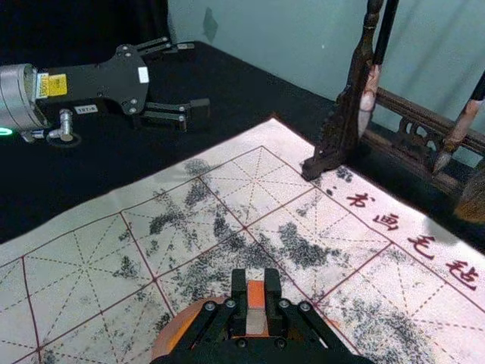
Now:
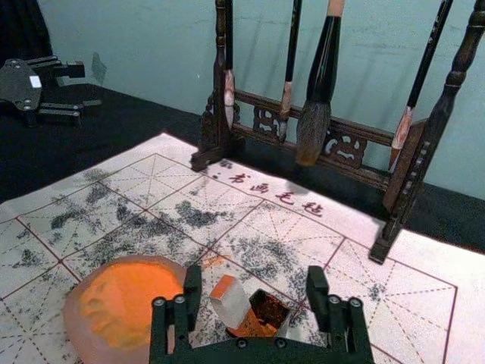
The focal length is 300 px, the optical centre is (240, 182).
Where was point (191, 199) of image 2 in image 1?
[298, 221]
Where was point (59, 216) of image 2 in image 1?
[158, 218]
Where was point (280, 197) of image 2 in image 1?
[415, 243]
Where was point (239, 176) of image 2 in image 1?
[359, 196]
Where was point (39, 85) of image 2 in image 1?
[146, 79]
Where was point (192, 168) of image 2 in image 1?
[302, 175]
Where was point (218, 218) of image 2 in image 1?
[329, 257]
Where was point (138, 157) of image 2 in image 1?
[242, 149]
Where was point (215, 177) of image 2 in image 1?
[329, 192]
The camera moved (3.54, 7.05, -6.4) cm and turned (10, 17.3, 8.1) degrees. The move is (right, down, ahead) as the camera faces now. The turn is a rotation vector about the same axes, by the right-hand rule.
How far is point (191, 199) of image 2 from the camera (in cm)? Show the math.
Same point in image 1: (298, 221)
Lens distortion: small
Without the rotation = (298, 221) rotated by (-10, -17.3, -8.1) degrees = (216, 273)
Parallax in y = 273 - 199 = 74 px
Pixels from centre = 273 - 182 = 91 px
Depth = (focal length × move down - pixels from centre × move ahead) / parallax = (300 × 7.05 - 91 × (-6.4)) / 74 = (2115 - (-582.4)) / 74 = 2697.4 / 74 = 36.5 cm
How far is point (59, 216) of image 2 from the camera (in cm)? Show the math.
Same point in image 1: (158, 218)
Lens distortion: small
Without the rotation = (158, 218) rotated by (-10, -17.3, -8.1) degrees = (53, 303)
Parallax in y = 303 - 216 = 87 px
Pixels from centre = 303 - 182 = 121 px
Depth = (focal length × move down - pixels from centre × move ahead) / parallax = (300 × 7.05 - 121 × (-6.4)) / 87 = (2115 - (-774.4)) / 87 = 2889.4 / 87 = 33.2 cm
